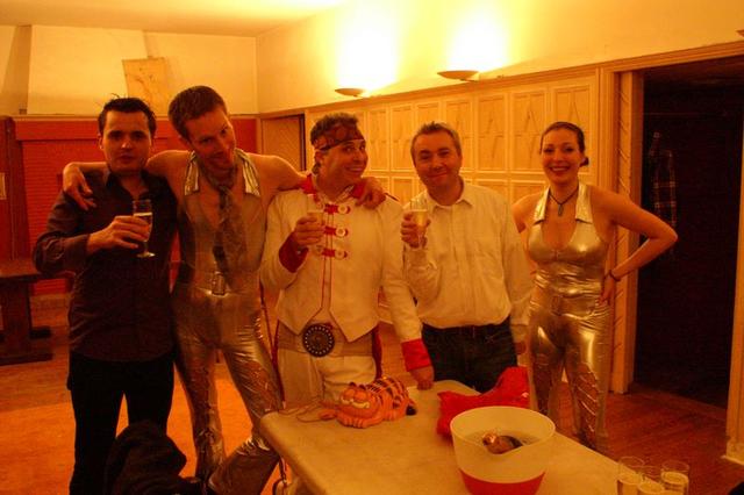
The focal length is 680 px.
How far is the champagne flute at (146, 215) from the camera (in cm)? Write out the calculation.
Edges: (142, 198), (144, 258)
Physical span: about 18.1 cm
Span in the image = sqrt((144 - 142)^2 + (258 - 198)^2) = 60 px
Distance from the camera = focal length * physical span / span in the image = 680 * 18.1 / 60 = 205.1 cm
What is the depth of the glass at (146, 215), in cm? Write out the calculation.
Edges: (142, 198), (144, 258)
Physical span: about 18.1 cm
Span in the image = sqrt((144 - 142)^2 + (258 - 198)^2) = 60 px
Distance from the camera = focal length * physical span / span in the image = 680 * 18.1 / 60 = 205.1 cm
